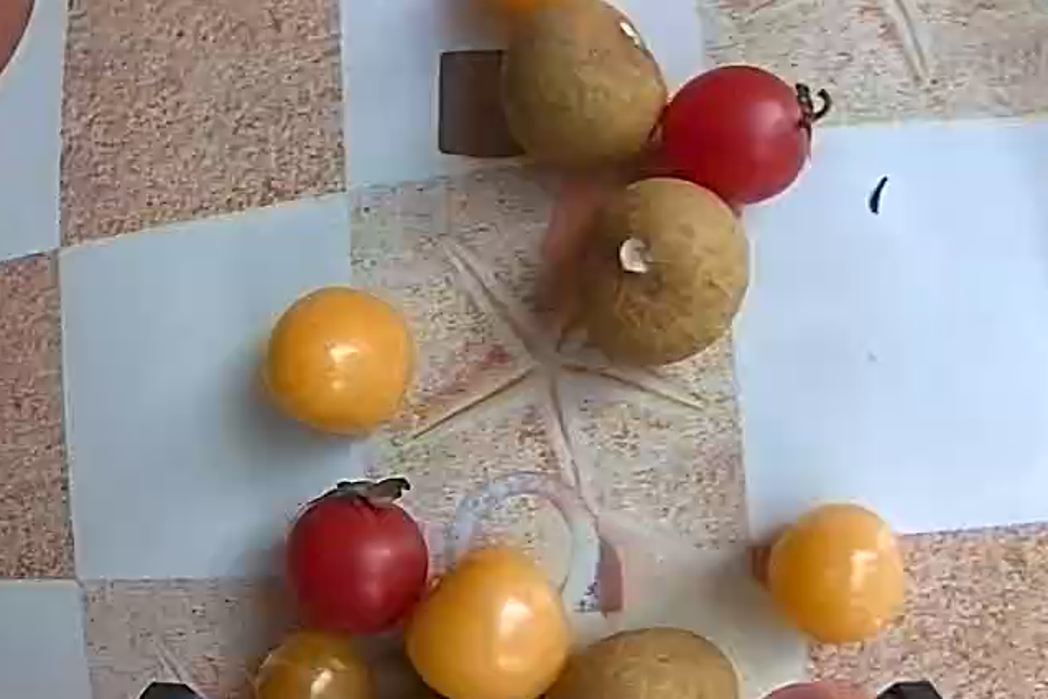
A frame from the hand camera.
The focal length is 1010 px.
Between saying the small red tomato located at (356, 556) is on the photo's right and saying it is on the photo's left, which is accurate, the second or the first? the second
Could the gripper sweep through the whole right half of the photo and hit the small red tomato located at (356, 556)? no
